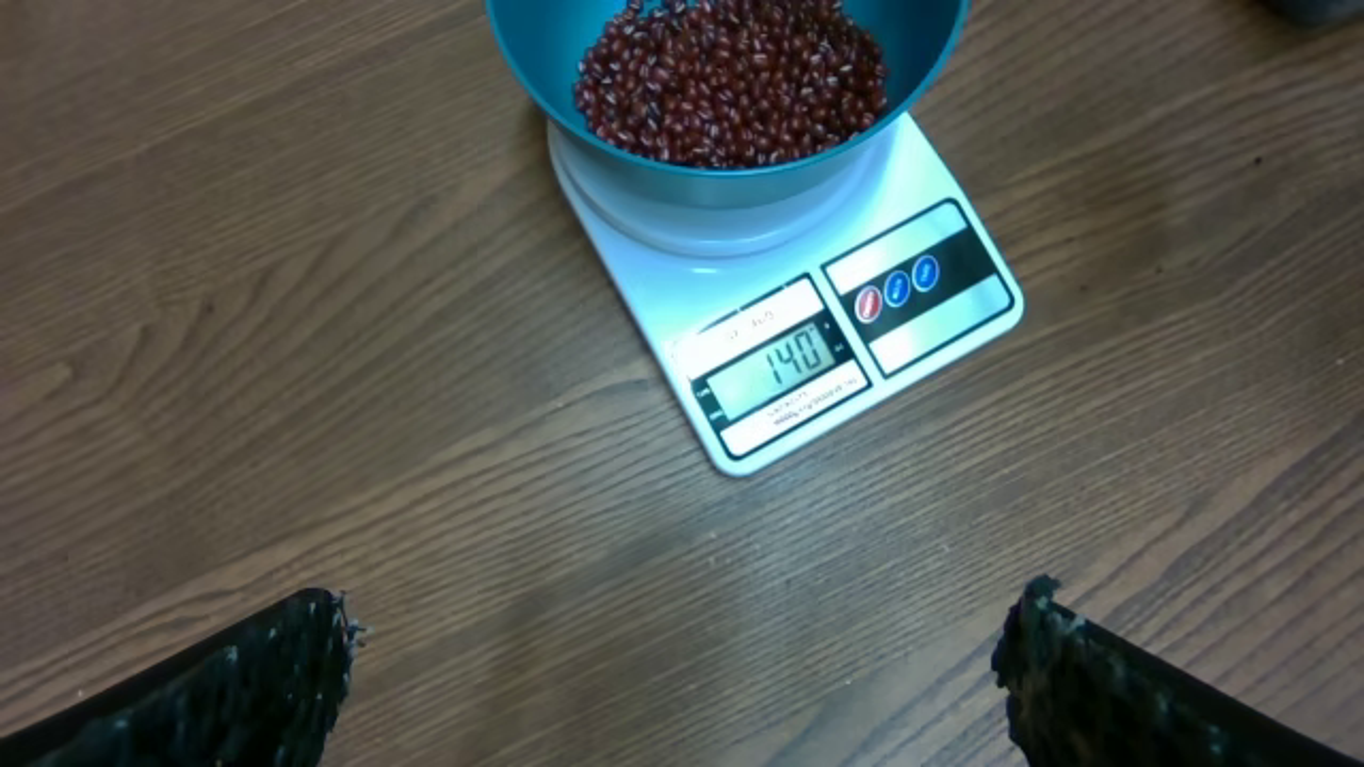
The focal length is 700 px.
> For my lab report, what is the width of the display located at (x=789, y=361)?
0.8 in
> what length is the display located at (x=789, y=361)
2.0 in
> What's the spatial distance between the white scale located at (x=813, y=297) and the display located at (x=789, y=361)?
1.2 in
